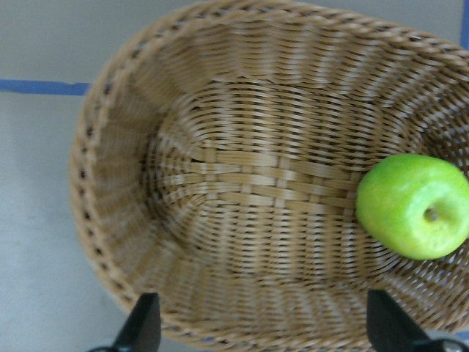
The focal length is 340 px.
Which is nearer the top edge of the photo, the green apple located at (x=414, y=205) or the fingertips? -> the green apple located at (x=414, y=205)
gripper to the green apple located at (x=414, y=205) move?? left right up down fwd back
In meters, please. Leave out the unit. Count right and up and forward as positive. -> (+0.116, +0.027, +0.088)
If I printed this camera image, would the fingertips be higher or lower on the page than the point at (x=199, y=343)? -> higher
